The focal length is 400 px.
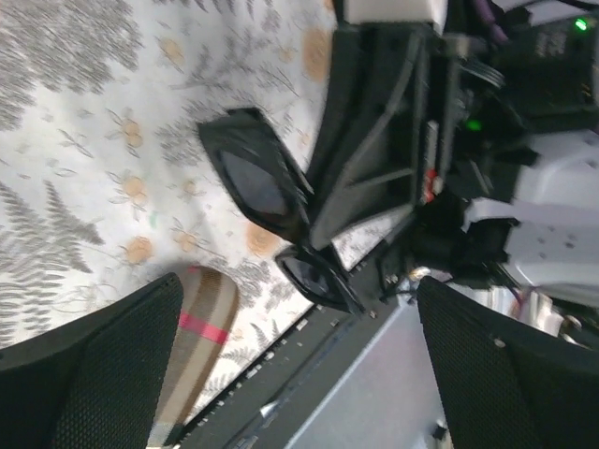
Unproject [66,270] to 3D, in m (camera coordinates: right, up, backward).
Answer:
(-0.139, -0.028, -0.242)

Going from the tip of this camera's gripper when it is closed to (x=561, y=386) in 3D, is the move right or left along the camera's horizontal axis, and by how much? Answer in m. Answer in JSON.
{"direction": "right", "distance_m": 0.043}

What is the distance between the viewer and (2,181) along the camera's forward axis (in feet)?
0.693

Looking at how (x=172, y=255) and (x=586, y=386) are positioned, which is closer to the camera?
(x=586, y=386)

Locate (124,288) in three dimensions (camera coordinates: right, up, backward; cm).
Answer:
(-11.7, -4.3, -27.1)

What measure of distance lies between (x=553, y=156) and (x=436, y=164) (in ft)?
0.383

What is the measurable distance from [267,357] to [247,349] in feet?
0.101

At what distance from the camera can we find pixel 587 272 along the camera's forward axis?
39.1 centimetres

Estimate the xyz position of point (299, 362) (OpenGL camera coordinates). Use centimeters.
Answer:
(0.0, -14.8, -42.9)

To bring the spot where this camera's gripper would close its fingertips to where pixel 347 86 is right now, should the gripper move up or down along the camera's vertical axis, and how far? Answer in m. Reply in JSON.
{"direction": "up", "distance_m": 0.096}

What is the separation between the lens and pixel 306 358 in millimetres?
438

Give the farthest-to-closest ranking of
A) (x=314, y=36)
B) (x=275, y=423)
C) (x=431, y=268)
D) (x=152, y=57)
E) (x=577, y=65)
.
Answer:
(x=431, y=268) → (x=275, y=423) → (x=314, y=36) → (x=152, y=57) → (x=577, y=65)

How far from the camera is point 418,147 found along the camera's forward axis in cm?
22.9

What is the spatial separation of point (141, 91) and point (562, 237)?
0.424 meters

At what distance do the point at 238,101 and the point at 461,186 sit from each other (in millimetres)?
192

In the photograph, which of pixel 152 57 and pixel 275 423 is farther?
pixel 275 423

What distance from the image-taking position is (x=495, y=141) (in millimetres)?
293

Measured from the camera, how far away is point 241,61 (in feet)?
1.022

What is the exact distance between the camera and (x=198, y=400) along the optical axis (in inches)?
13.18

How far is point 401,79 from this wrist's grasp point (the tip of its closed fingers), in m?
0.120

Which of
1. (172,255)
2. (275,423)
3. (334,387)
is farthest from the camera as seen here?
(334,387)

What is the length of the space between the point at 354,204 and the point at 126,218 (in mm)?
149

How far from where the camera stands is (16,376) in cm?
6.3

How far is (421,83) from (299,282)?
128 mm

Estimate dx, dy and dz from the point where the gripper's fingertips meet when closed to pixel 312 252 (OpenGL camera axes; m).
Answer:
(0.006, 0.006, -0.064)

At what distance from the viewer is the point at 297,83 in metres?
0.360
